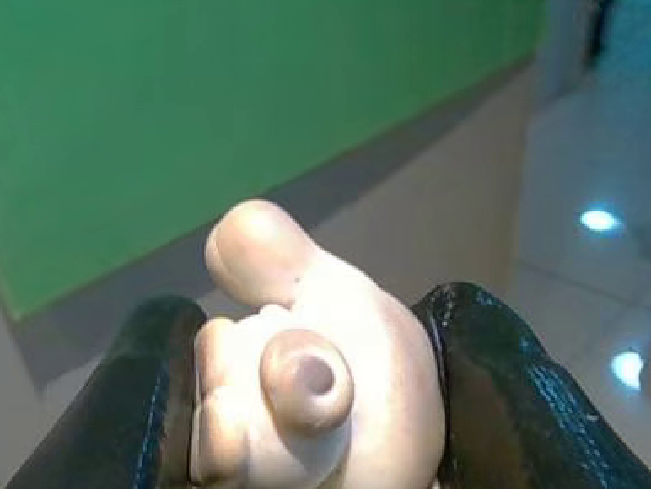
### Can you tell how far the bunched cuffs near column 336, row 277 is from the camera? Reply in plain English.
This photo doesn't show any bunched cuffs.

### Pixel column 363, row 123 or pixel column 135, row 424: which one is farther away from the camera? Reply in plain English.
Pixel column 363, row 123, by depth.

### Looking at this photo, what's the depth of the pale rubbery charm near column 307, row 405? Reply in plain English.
Around 7.6 centimeters.

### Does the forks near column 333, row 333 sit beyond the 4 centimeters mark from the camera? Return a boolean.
I can't find the forks in this picture.

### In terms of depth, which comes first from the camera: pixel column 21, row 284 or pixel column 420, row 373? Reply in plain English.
The nearer one is pixel column 420, row 373.

